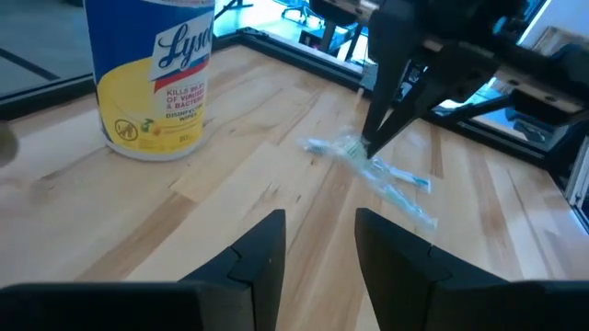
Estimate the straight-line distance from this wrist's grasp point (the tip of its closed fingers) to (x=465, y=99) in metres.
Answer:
0.127

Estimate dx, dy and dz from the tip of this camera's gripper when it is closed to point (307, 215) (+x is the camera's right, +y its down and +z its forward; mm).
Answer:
(2, 32, 215)

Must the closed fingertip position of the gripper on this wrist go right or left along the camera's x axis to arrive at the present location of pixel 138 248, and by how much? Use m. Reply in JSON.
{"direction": "left", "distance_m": 0.140}

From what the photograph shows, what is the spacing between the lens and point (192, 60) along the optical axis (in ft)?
0.902

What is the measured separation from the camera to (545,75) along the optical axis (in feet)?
0.498

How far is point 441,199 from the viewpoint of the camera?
0.419m

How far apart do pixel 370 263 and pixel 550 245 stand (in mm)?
456

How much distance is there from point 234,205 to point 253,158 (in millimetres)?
87

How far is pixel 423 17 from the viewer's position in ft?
0.539

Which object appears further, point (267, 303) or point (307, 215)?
point (307, 215)

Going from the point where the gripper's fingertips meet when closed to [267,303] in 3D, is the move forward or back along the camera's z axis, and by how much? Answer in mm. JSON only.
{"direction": "back", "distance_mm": 40}

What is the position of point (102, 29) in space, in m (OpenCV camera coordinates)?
(-0.159, -0.114, 0.241)

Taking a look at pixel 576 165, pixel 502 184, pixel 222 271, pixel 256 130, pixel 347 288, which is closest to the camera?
pixel 222 271

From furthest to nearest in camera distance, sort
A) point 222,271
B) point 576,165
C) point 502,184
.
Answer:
point 576,165
point 502,184
point 222,271

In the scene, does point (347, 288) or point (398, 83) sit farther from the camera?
point (347, 288)

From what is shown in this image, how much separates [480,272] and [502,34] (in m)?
0.151

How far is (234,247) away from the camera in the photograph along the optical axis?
7.3 centimetres

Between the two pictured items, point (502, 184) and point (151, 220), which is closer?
point (151, 220)

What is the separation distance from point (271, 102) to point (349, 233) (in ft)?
0.925

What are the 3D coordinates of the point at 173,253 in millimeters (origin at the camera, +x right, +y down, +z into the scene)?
(-103, 71, 249)

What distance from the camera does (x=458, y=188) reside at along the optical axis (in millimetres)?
456

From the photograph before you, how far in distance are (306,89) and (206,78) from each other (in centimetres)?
30.8

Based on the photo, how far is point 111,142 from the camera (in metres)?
0.311

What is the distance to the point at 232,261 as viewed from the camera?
0.066 meters

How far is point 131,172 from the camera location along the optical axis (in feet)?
1.001

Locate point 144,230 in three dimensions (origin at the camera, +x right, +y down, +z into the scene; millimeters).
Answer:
(-132, 54, 258)

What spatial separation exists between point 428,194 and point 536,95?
0.276m
